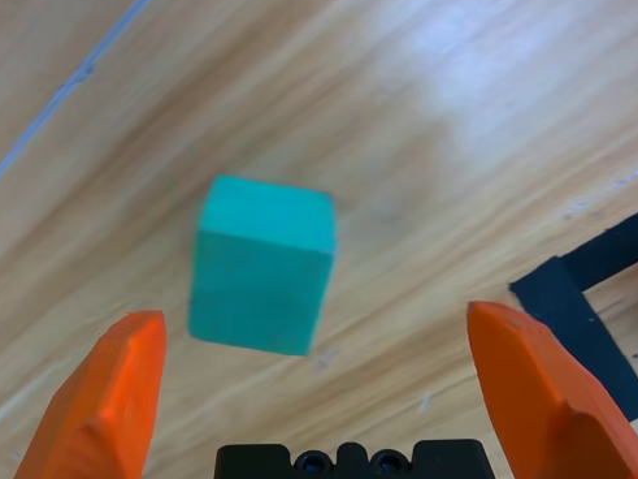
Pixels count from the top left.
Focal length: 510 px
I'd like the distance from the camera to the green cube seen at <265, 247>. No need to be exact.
About 14 cm from the camera.
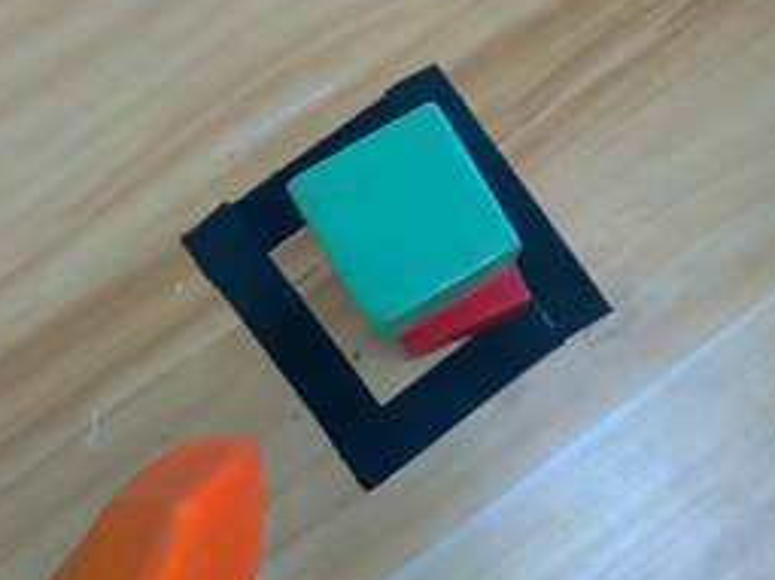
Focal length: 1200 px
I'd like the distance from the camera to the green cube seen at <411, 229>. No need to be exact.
About 32 cm from the camera.
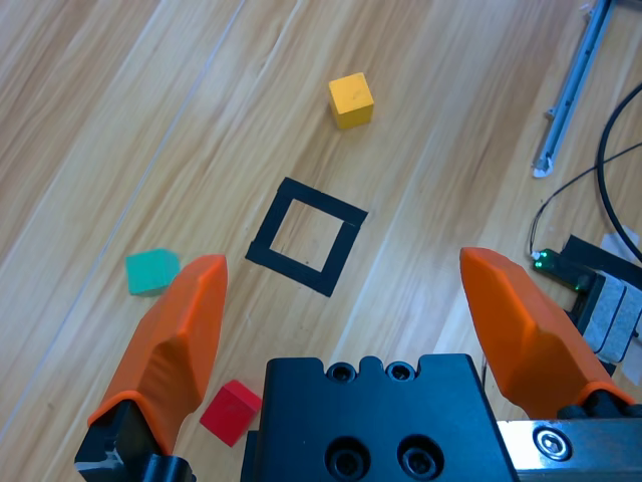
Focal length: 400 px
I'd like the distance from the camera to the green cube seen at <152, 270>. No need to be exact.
About 40 cm from the camera.
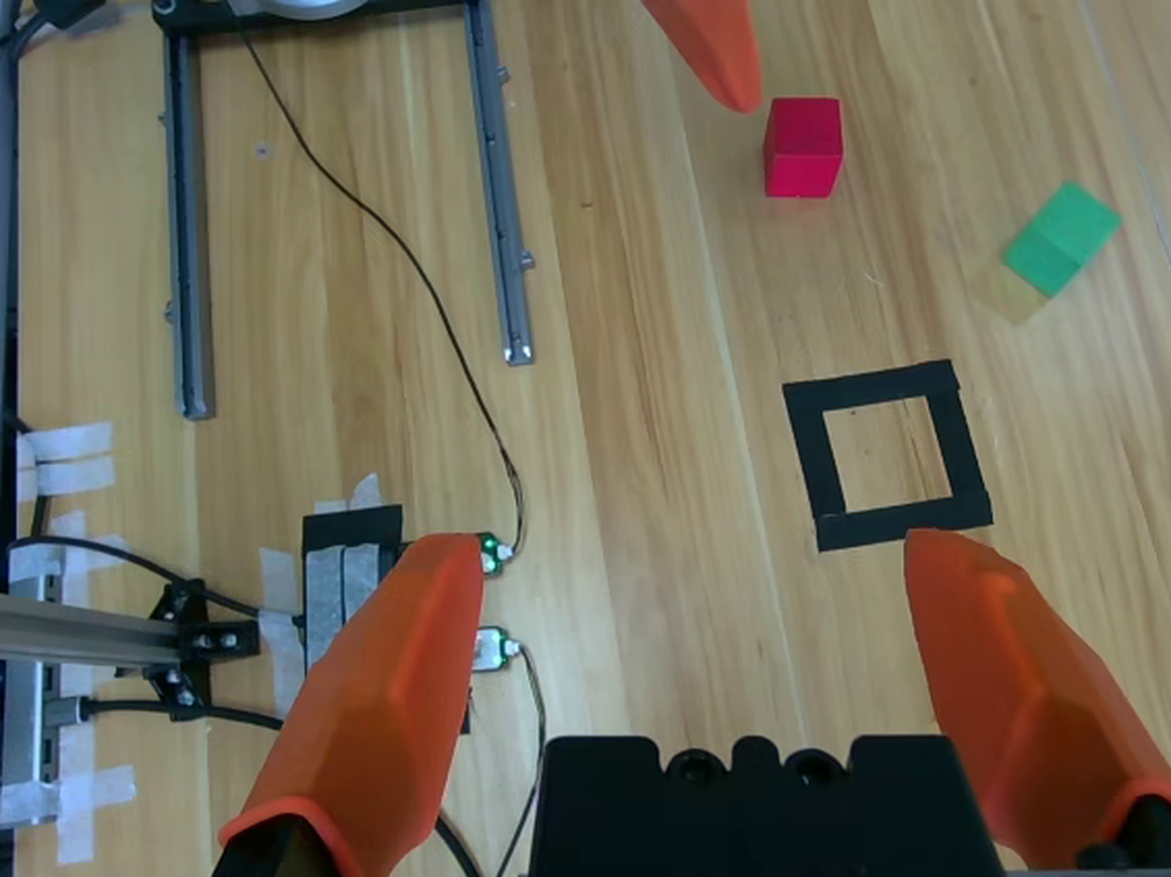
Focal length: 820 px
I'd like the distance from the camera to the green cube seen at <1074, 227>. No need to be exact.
About 46 cm from the camera.
